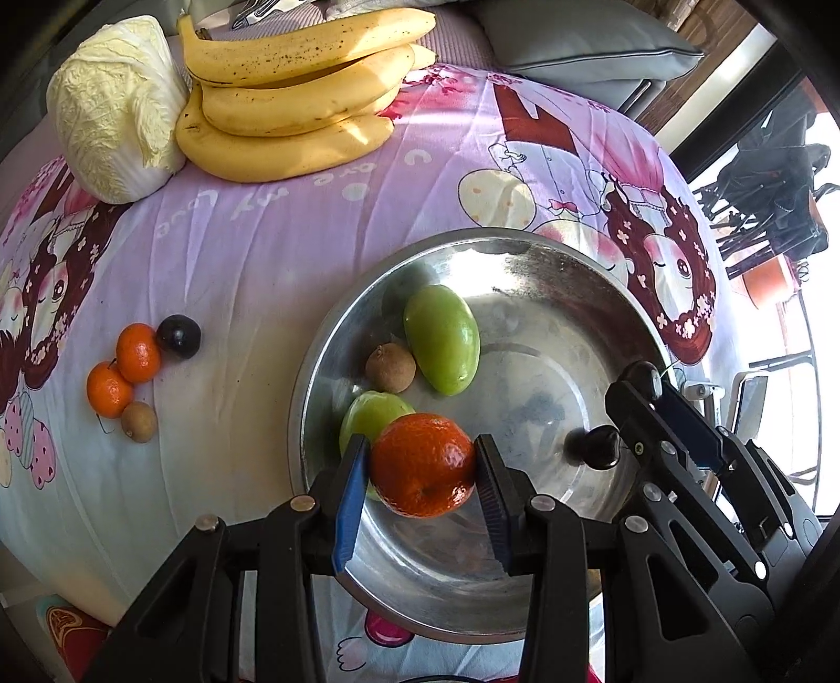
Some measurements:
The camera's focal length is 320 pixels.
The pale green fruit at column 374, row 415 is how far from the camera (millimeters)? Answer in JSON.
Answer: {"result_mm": 142}
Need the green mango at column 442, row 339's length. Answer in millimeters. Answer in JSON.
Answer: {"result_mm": 56}
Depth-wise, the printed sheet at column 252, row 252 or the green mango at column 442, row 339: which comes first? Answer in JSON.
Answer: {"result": "green mango"}
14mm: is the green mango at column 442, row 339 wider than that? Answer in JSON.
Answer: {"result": true}
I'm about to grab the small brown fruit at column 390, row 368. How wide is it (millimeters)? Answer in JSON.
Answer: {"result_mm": 25}
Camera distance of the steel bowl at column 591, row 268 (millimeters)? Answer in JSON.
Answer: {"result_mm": 173}
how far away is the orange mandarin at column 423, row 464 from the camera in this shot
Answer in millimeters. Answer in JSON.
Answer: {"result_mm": 102}
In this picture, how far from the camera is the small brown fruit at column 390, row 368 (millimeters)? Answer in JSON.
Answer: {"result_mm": 159}
